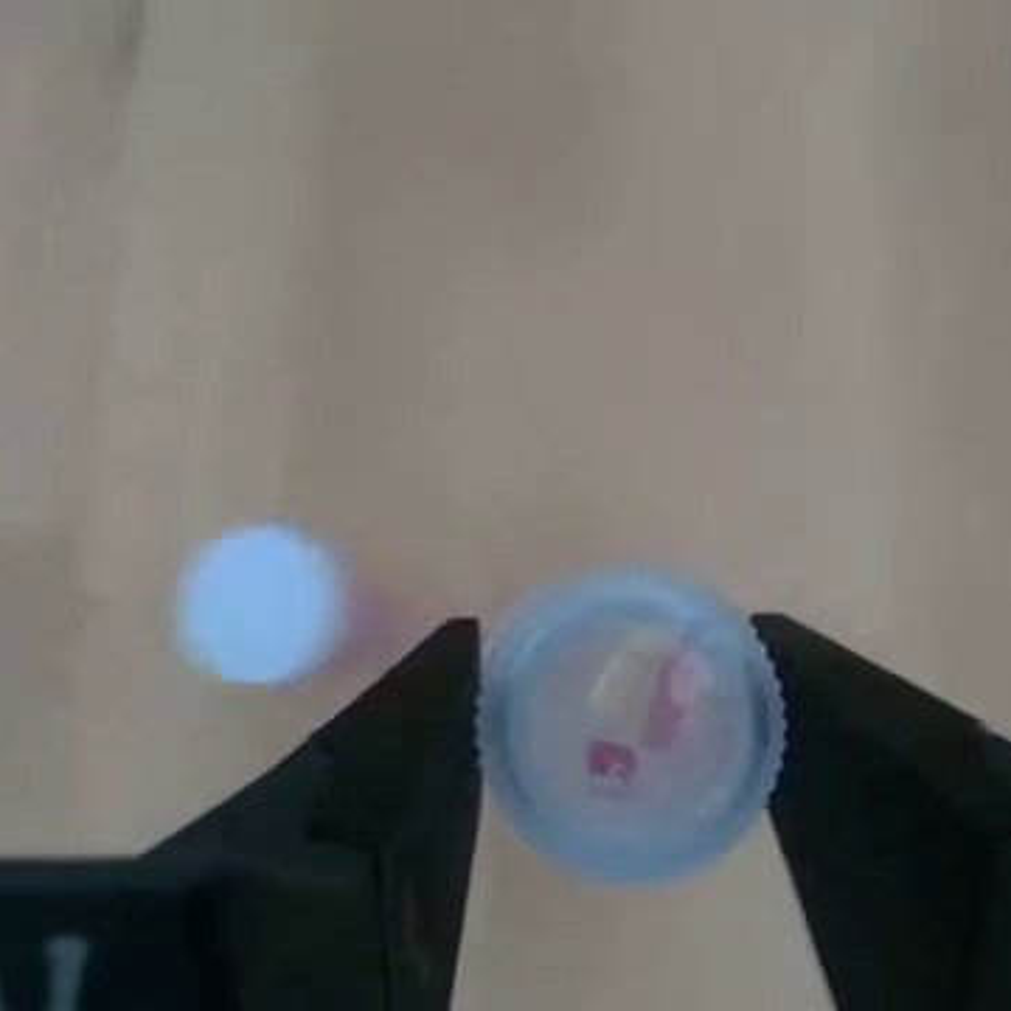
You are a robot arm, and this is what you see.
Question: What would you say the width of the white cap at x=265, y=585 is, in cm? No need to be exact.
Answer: 3 cm

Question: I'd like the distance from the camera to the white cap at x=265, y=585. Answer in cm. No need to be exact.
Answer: 15 cm

